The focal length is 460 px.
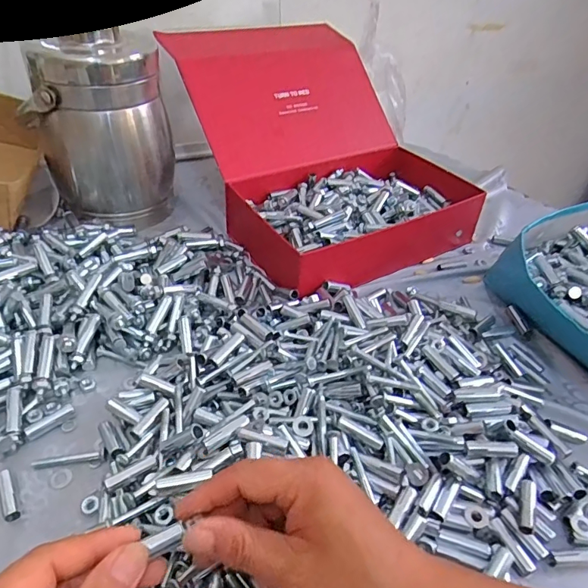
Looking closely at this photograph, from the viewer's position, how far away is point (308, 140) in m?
0.661

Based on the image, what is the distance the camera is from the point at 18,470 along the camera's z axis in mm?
367

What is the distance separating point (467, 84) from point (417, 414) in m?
1.073

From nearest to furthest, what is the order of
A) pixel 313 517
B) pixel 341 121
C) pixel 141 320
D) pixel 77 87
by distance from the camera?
pixel 313 517 < pixel 141 320 < pixel 77 87 < pixel 341 121

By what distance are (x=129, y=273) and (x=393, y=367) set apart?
301 millimetres

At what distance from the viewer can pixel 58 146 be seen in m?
0.556

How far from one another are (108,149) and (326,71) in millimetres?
348

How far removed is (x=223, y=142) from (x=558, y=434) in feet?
1.617

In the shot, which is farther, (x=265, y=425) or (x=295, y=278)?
(x=295, y=278)

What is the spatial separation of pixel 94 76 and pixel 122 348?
0.319 metres

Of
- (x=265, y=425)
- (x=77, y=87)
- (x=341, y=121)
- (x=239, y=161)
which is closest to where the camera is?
(x=265, y=425)

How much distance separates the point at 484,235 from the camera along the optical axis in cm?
67.5

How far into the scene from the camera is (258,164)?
0.615 m

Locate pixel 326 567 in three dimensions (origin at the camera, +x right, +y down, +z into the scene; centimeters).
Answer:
(1.7, 13.9, 23.6)

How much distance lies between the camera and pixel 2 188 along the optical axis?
0.530 m

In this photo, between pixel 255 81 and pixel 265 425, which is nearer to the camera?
pixel 265 425

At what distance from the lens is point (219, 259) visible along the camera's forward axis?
0.570m

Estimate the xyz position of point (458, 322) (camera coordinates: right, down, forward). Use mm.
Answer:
(178, 31, 501)

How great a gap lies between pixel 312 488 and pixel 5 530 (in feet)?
0.791

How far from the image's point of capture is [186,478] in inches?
12.54

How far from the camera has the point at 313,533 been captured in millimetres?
242

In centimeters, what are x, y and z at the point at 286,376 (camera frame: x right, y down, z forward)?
(-0.7, 7.4, 41.6)

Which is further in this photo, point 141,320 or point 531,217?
point 531,217
